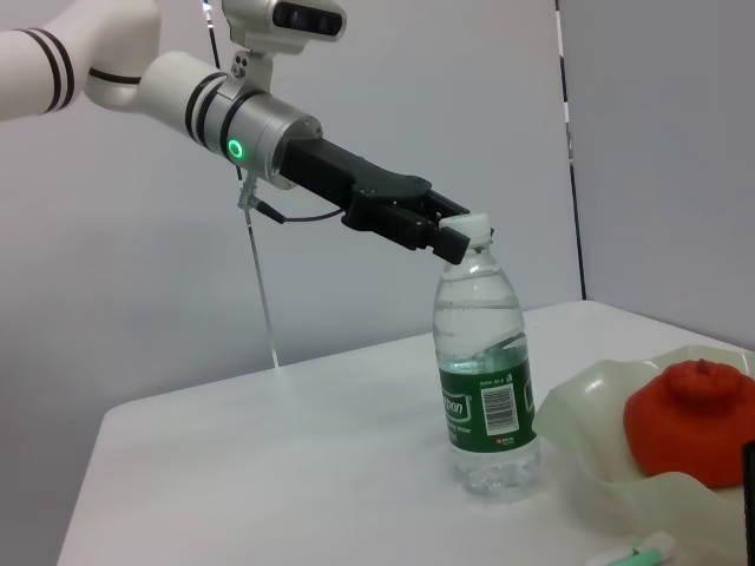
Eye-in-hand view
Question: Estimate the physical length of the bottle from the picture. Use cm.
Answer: 18.1 cm.

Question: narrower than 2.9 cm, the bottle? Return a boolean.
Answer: False

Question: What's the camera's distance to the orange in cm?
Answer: 44.3 cm.

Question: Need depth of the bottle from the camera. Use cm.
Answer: 44.6 cm.

